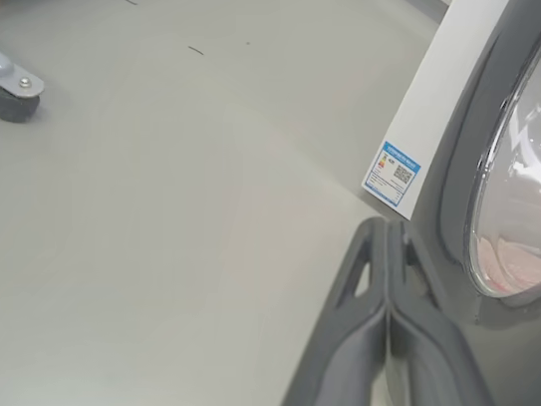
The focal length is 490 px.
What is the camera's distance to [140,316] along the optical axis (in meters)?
0.563

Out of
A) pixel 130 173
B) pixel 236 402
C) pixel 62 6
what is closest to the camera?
pixel 236 402

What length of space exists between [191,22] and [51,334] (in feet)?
1.776

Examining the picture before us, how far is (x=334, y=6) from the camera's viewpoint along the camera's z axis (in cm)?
101.9

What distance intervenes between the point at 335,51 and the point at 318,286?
1.646 feet

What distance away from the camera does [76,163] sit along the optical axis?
0.647m

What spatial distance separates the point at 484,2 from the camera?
18.65 inches

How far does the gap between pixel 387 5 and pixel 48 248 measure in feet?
2.826

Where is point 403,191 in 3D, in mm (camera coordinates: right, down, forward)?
(195, -16, 699)

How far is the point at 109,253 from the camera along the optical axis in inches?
23.32

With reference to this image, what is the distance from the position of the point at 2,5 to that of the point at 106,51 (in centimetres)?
15.8

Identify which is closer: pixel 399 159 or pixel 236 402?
pixel 236 402

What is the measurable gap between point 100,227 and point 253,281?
0.180 m

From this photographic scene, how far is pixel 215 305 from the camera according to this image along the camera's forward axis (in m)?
0.586

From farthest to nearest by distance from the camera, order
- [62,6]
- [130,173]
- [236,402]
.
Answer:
[62,6], [130,173], [236,402]

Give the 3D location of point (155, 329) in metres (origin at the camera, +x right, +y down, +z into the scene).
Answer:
(-0.114, 0.132, 0.557)

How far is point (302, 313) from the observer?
1.973ft

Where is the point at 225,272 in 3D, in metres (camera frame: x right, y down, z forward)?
(-0.049, 0.083, 0.611)

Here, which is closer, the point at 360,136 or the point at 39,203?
the point at 39,203

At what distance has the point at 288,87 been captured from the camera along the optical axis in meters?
0.823

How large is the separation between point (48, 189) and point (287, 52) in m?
0.457

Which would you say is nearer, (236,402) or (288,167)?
(236,402)

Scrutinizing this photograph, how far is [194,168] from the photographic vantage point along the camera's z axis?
2.251ft
